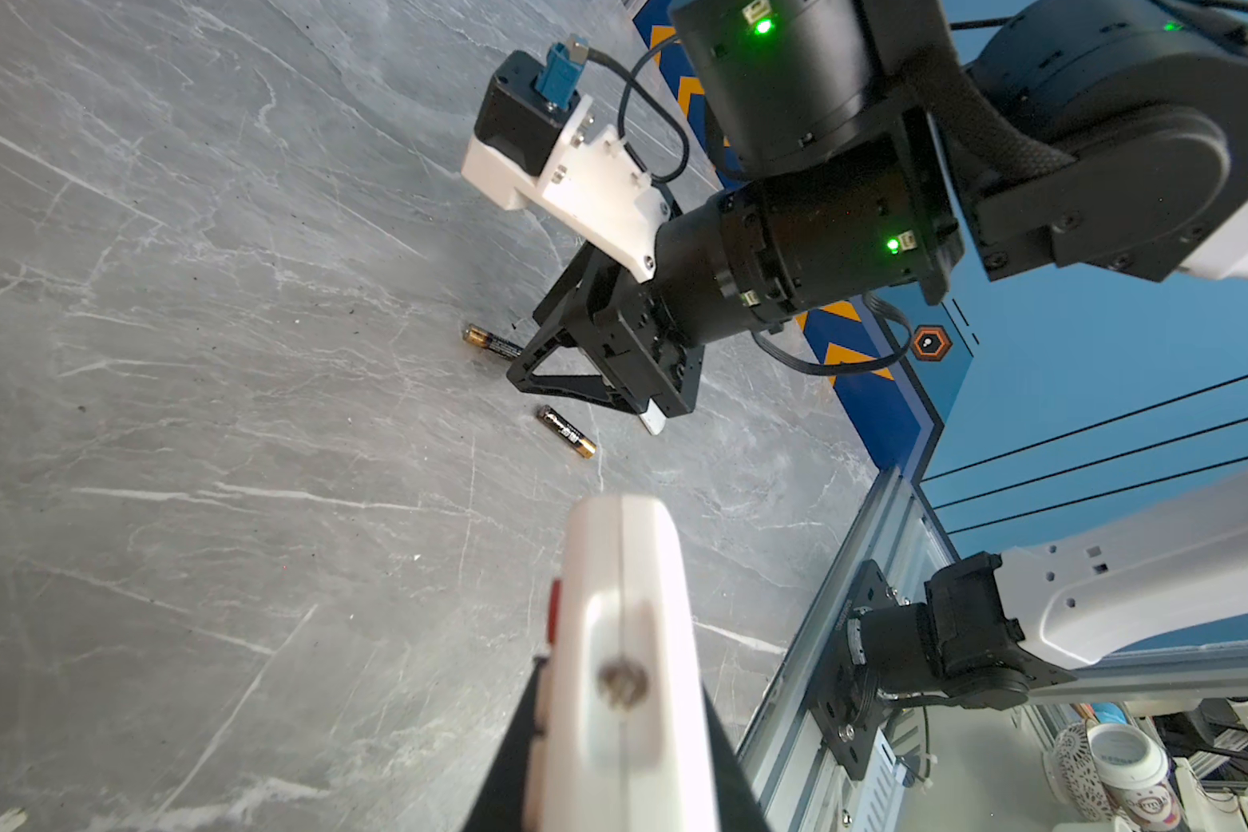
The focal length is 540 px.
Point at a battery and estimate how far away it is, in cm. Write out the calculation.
Position in the image: (550, 417)
Endpoints: (538, 408), (594, 454)
Span in the image = √((594 − 538)² + (454 − 408)²) = 72 px
Physical span ≈ 4.7 cm
Depth = focal length × physical span ÷ span in the image = 540 × 4.7 ÷ 72 = 35.2 cm
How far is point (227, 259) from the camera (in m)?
0.254
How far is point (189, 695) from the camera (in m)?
0.188
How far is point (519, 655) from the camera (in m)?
0.273
